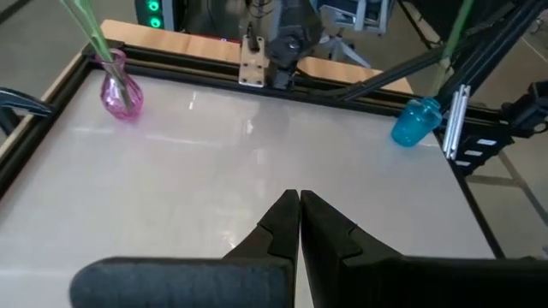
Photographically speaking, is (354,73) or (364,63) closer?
(354,73)

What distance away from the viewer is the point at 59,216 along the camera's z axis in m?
0.35

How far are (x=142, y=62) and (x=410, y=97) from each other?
596 mm

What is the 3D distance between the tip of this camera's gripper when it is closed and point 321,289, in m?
0.04

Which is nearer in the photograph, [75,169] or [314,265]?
[314,265]

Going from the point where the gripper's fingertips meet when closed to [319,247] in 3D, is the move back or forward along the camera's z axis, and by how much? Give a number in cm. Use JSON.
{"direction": "back", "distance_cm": 3.6}

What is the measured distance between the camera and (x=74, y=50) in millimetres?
1814

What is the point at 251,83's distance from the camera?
557 mm

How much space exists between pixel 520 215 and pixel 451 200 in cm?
165.3

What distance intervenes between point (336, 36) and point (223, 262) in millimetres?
2341

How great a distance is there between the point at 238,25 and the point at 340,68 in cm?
180.4

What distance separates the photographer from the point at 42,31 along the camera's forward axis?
1863mm

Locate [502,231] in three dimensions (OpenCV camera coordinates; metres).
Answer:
(1.279, 0.425, 1.549)

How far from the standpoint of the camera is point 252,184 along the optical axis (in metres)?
0.44

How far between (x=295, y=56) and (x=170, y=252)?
1.238 ft

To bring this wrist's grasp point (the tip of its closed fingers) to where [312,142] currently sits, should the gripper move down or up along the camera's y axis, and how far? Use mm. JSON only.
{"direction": "up", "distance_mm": 45}

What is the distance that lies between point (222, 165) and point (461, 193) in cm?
44.6

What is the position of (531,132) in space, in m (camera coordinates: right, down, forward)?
(0.621, -0.059, 0.667)

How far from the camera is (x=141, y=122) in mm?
467

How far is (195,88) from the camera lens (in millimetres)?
546

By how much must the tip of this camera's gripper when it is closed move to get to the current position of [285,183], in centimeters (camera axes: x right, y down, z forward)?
(0.6, 2.5, 34.2)

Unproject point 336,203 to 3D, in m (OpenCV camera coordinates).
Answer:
(0.099, 0.076, 0.449)

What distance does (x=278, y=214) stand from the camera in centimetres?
8.1

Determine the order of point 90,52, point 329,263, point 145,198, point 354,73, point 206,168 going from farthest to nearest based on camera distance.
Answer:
point 354,73, point 90,52, point 206,168, point 145,198, point 329,263

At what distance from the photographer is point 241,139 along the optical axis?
490 millimetres

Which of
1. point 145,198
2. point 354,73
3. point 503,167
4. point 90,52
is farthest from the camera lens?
point 503,167

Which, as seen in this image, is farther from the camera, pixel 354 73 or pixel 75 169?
pixel 354 73
